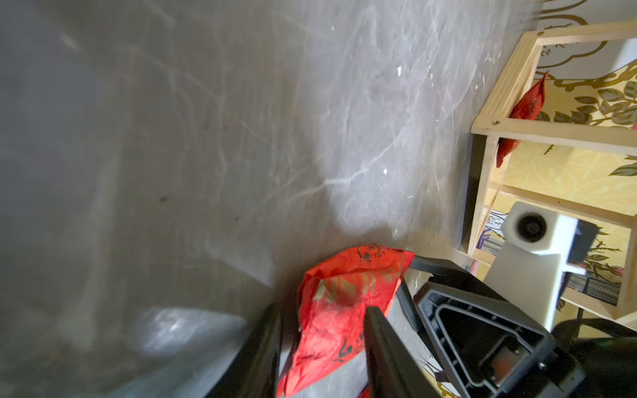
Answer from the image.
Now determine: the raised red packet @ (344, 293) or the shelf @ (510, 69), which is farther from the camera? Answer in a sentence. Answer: Looking at the raised red packet @ (344, 293) and the shelf @ (510, 69), the one further back is the shelf.
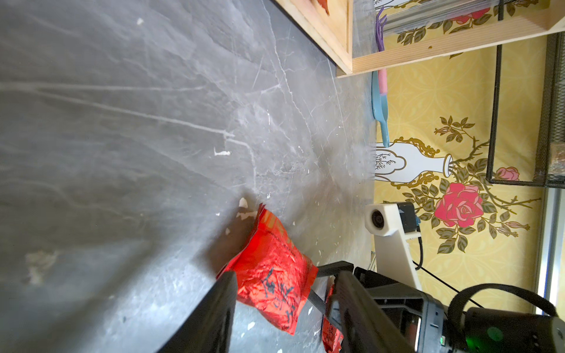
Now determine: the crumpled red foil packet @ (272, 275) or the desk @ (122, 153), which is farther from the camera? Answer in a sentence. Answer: Looking at the crumpled red foil packet @ (272, 275) and the desk @ (122, 153), the one further back is the crumpled red foil packet.
